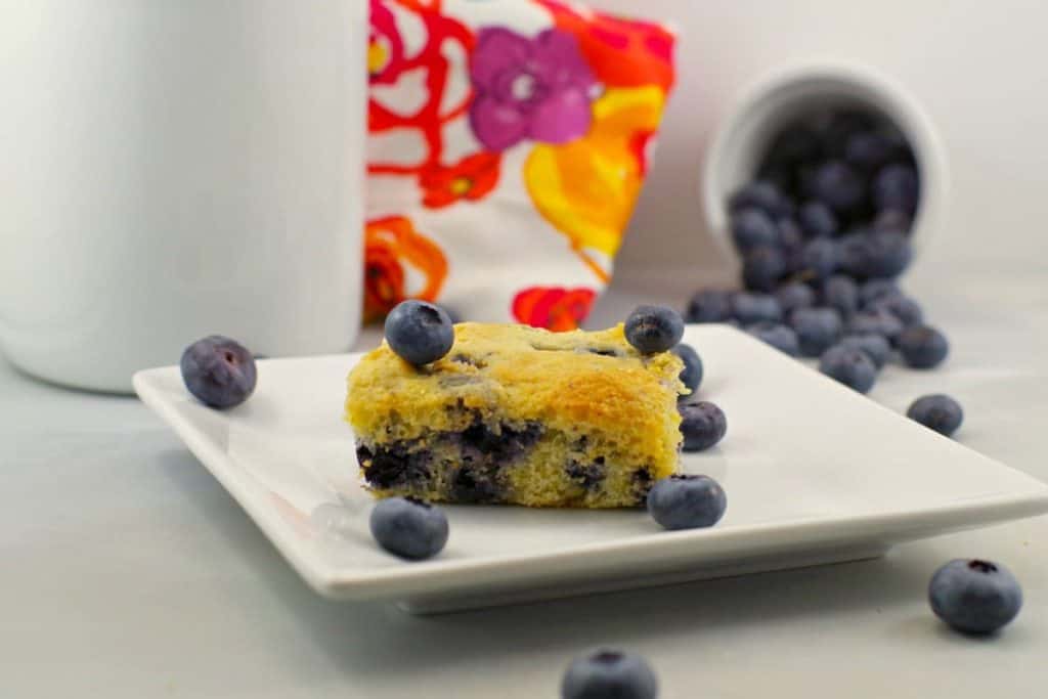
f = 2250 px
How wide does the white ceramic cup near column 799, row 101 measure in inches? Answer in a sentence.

I'd put it at 2.5 inches.

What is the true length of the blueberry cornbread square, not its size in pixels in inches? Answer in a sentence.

It's about 2.5 inches long.

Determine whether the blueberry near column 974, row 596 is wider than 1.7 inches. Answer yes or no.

no

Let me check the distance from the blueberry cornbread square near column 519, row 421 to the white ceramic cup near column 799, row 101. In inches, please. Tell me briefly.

Estimated: 9.8 inches.

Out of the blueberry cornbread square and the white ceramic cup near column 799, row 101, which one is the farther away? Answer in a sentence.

The farther one is the white ceramic cup.

